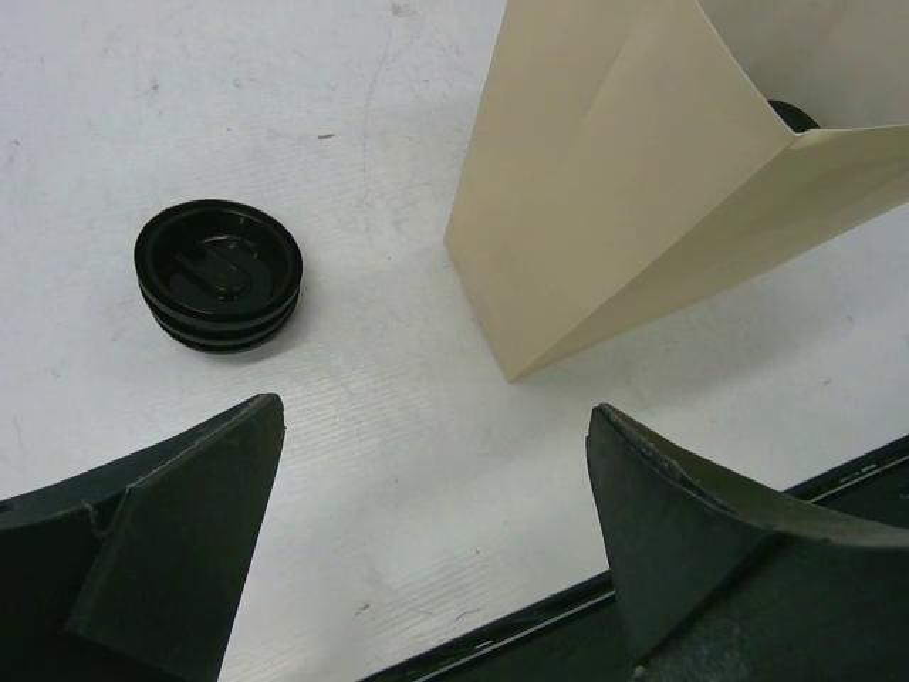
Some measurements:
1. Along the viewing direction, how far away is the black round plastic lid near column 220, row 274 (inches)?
~13.1 in
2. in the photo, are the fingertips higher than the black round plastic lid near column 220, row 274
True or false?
false
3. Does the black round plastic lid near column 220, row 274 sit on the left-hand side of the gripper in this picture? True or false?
true
